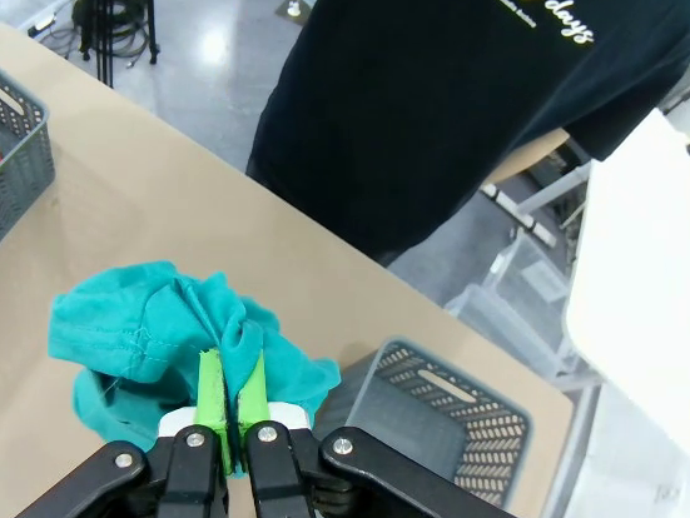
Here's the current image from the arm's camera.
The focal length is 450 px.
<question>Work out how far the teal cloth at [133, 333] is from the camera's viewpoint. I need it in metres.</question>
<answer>0.133 m</answer>
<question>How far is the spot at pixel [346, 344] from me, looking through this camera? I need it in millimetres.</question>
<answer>565 mm</answer>
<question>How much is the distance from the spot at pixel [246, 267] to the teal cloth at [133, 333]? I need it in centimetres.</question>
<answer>42.2 cm</answer>
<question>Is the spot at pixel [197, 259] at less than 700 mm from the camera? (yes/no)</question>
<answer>Yes</answer>
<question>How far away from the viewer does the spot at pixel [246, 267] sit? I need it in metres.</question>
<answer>0.551 m</answer>
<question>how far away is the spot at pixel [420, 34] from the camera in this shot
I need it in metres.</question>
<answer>0.413 m</answer>
